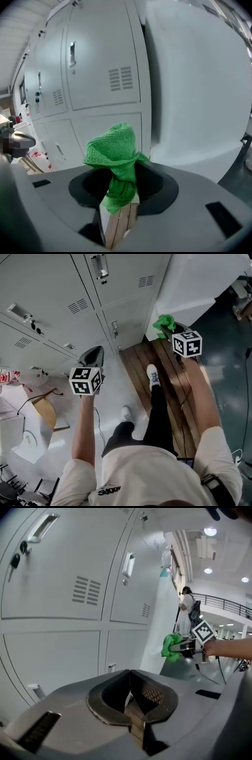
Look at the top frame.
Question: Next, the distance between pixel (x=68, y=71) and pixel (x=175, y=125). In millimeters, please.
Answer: I'd say 417 millimeters.

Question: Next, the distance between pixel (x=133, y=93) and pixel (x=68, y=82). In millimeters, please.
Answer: I'd say 258 millimeters.

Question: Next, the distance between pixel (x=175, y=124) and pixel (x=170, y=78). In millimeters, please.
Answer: I'd say 123 millimeters.

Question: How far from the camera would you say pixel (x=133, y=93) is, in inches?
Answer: Estimated at 8.3 inches.

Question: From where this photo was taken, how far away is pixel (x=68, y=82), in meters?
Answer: It's 0.220 meters away.

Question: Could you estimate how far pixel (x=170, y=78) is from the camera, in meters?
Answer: The depth is 0.147 meters.

